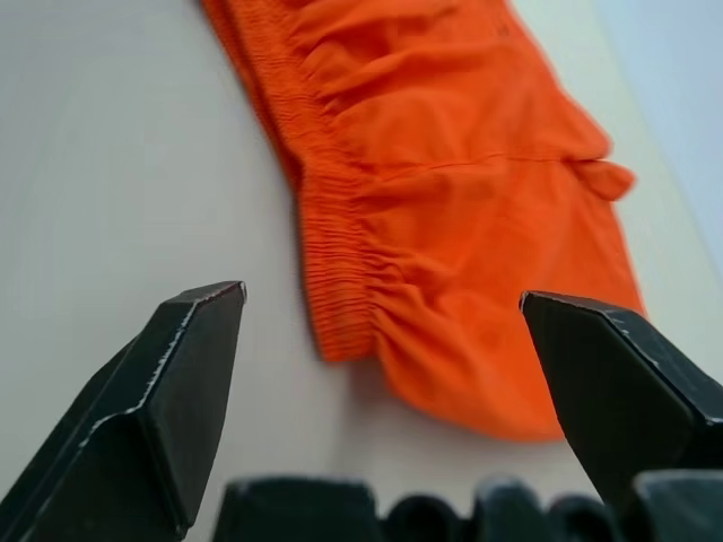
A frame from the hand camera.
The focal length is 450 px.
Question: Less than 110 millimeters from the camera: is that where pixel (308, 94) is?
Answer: No

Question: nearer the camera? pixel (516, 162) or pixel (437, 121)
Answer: Pixel (437, 121)

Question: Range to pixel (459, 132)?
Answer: 240 millimeters

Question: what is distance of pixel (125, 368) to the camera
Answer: 61 millimeters

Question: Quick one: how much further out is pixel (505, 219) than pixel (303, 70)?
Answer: 34 millimeters

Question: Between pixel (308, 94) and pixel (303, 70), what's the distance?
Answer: 13 millimeters

